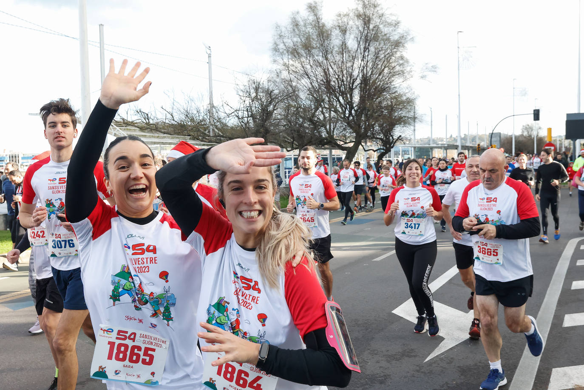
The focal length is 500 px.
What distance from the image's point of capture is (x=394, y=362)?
475cm

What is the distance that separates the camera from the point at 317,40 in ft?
102

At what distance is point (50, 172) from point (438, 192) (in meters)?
12.0

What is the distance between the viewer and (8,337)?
223 inches

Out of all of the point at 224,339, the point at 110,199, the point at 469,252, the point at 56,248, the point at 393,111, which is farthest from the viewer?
the point at 393,111

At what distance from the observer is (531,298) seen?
6766 millimetres

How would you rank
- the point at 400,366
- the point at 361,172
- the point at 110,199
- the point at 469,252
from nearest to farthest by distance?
the point at 110,199 → the point at 400,366 → the point at 469,252 → the point at 361,172

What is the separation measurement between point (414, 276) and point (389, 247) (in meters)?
5.76

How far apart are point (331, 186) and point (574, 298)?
142 inches

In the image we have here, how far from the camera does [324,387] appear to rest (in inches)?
77.8

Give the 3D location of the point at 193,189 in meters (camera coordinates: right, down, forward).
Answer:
(-0.40, -0.02, 2.05)

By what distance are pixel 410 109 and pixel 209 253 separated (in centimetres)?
3239

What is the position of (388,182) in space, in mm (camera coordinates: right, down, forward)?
(3081, -413, 15969)

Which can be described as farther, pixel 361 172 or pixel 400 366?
pixel 361 172

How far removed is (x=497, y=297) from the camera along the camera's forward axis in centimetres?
432

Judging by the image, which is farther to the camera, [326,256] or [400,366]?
[326,256]

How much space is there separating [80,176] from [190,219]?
50 centimetres

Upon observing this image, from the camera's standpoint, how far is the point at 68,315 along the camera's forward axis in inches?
134

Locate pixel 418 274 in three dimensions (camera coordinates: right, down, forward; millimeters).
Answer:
(1365, 863, 5426)

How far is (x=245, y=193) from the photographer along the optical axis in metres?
1.92

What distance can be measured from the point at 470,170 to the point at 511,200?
2.03 m

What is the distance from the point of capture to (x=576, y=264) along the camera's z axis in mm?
8844

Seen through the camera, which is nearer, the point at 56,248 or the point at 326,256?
the point at 56,248
